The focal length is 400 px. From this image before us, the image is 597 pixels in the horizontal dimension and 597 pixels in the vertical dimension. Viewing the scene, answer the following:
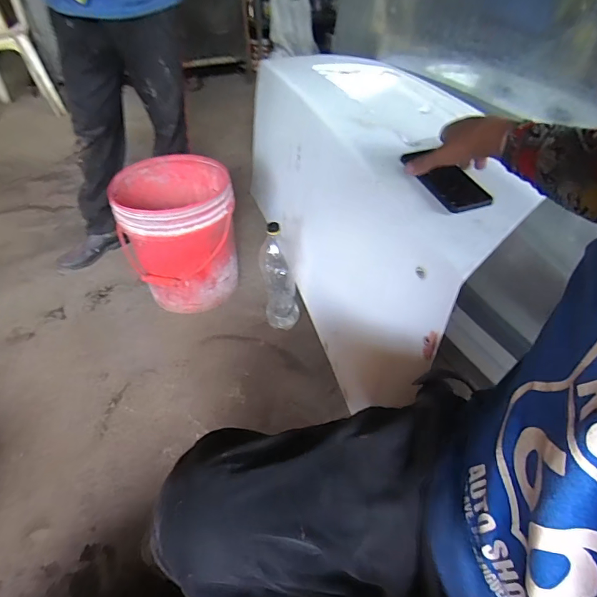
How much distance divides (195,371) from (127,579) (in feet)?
1.498

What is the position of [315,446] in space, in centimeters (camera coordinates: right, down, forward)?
(1.6, 14.6, 39.7)

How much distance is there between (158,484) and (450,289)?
0.720m

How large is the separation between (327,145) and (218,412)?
0.653 meters

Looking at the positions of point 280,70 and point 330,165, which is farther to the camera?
point 280,70

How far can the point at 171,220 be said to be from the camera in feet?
3.203

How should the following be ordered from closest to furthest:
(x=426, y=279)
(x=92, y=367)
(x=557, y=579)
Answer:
1. (x=557, y=579)
2. (x=426, y=279)
3. (x=92, y=367)

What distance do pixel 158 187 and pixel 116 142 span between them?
0.268 m

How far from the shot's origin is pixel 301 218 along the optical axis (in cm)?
103.8

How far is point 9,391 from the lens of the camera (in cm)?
103.3

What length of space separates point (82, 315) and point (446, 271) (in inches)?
42.92

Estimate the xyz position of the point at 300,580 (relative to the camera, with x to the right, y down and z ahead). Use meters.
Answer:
(0.001, 0.259, 0.370)

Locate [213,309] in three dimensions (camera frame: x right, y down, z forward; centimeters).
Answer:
(-25.5, 3.3, 120.9)

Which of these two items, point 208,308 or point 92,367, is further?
point 208,308

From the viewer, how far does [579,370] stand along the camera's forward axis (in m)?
0.228

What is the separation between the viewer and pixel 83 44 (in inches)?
44.38

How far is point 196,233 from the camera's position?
1.076 m

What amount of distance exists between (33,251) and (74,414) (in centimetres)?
79.1

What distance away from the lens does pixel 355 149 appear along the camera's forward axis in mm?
750

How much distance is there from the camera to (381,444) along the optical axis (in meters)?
0.421

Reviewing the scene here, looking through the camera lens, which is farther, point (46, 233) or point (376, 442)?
point (46, 233)

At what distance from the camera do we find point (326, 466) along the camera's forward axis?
38.7 centimetres

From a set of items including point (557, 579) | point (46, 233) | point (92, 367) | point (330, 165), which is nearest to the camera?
point (557, 579)
